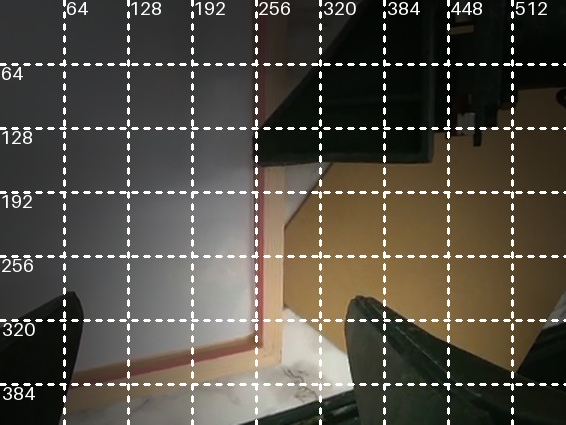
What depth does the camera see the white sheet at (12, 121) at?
Looks like 247 mm.

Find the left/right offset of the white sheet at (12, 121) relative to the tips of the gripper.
Roughly 103 mm to the left for the white sheet at (12, 121).

